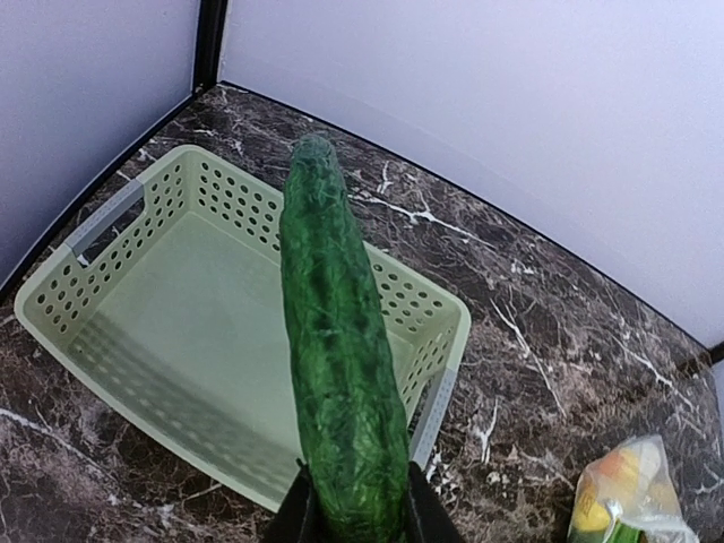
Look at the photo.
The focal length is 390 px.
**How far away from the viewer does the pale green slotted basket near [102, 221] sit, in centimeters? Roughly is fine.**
About 25 cm from the camera.

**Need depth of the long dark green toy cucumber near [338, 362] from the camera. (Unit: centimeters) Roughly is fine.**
Looks like 9 cm.

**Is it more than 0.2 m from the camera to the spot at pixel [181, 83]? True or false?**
true

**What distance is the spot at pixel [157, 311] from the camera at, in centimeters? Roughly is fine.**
31 cm.

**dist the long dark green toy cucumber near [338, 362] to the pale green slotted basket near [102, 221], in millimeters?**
~256 mm

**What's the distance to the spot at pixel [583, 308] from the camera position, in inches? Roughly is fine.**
Somewhere near 20 in.

